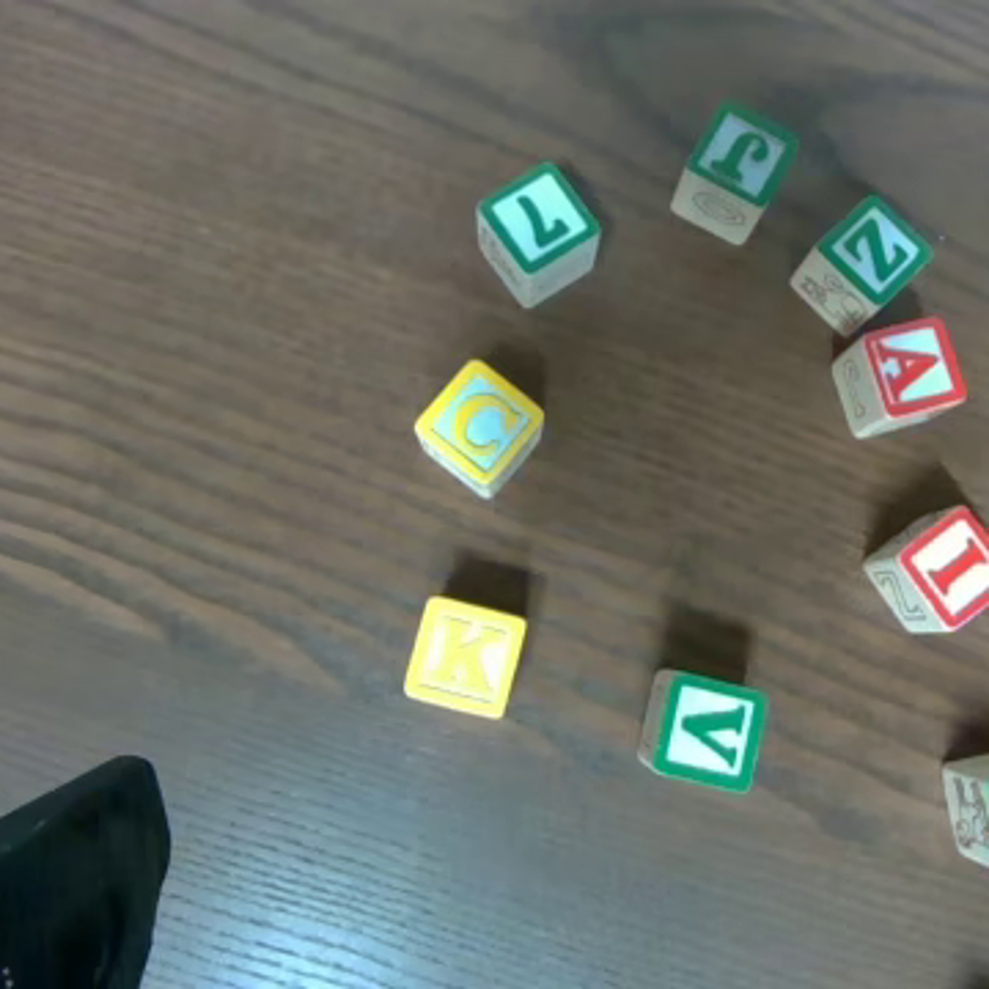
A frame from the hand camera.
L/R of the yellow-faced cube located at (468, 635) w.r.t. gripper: Left
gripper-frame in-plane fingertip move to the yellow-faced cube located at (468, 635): Left: 0.035 m and down: 0.080 m
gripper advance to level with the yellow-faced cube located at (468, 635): 0.147 m
